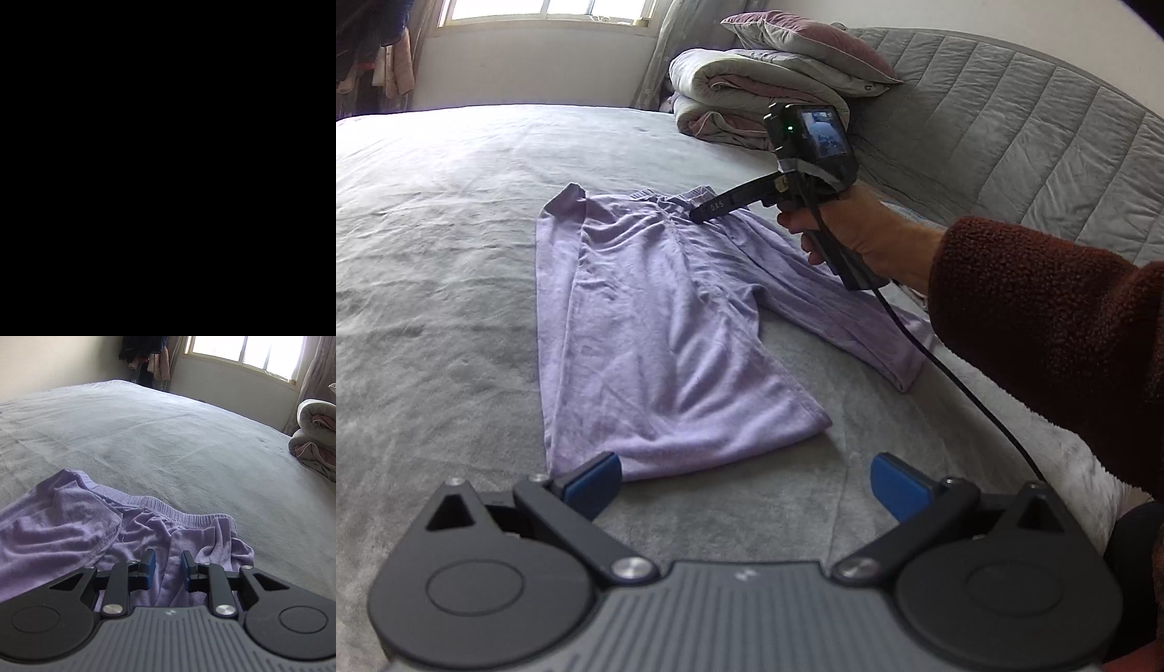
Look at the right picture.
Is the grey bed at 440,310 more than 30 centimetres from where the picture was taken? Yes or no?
No

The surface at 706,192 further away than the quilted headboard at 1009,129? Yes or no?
No

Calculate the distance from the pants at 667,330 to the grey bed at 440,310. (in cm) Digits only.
16.5

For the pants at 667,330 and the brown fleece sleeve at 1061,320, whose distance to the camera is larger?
pants

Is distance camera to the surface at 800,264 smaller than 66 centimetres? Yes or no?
Yes

